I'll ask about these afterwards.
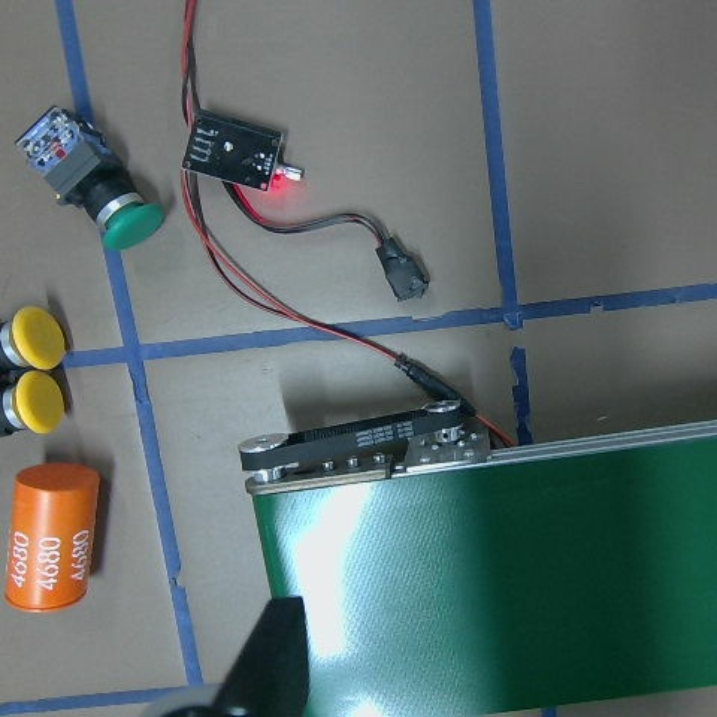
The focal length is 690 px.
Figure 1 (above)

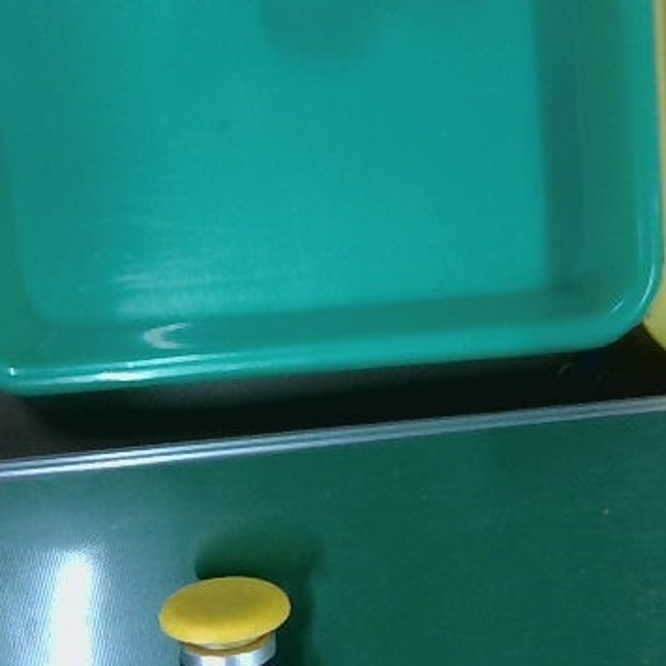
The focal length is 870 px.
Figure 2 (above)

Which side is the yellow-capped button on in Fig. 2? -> left
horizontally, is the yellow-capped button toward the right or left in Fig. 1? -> left
